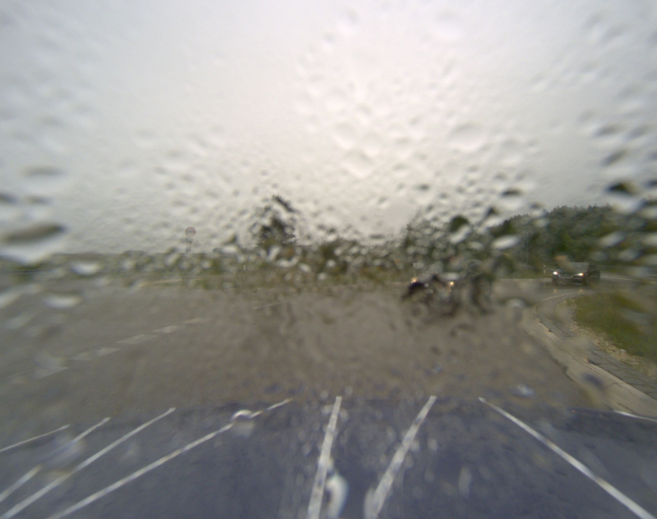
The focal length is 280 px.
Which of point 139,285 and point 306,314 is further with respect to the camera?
point 139,285

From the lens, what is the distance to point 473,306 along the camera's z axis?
911cm

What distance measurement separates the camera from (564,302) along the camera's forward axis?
8.66 metres

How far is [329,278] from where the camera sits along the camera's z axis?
18.5 meters

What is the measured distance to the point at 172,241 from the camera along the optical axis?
1533 cm

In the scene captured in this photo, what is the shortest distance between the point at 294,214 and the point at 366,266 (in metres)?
6.38

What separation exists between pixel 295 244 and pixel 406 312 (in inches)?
558

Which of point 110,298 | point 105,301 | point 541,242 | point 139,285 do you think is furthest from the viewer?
point 541,242

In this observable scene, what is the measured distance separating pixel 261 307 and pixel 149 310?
3331 millimetres

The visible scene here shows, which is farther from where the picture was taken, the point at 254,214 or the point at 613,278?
the point at 613,278

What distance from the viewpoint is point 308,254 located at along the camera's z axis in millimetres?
27617

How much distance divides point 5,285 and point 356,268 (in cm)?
2195

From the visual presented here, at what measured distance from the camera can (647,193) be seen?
4129cm

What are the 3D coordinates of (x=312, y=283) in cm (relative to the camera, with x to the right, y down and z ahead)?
(-80, 129, 1525)

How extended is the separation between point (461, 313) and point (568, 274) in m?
14.7

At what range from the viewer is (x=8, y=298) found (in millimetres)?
12236

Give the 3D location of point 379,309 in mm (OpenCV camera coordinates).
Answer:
(1604, 1546, 8581)

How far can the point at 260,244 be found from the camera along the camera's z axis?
2022 centimetres

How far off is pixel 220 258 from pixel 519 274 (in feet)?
99.7

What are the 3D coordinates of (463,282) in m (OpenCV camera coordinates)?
(4.42, 0.73, 8.84)

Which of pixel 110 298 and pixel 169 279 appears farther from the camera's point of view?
pixel 169 279

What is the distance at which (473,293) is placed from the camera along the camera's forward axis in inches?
364

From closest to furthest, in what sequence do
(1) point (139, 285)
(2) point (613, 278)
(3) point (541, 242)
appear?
(1) point (139, 285) → (2) point (613, 278) → (3) point (541, 242)
